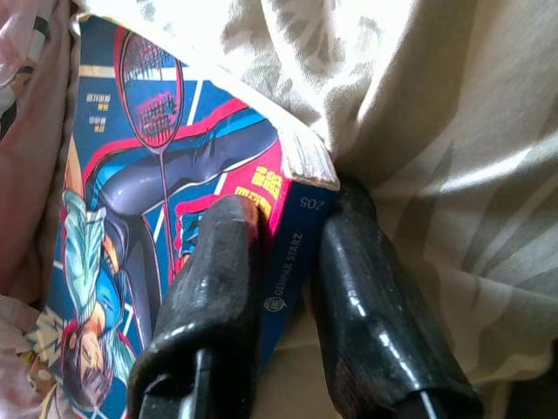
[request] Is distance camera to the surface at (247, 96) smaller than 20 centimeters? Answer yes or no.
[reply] yes
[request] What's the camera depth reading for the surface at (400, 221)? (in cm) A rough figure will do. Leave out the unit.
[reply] 9
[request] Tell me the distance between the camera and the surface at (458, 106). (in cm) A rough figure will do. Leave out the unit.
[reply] 8
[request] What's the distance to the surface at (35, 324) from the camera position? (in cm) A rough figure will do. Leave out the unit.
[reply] 22
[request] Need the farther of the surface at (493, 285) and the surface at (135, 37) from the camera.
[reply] surface at (135, 37)
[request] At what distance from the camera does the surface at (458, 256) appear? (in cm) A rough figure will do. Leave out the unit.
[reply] 9
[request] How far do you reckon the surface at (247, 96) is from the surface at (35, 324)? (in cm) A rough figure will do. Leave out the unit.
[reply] 22
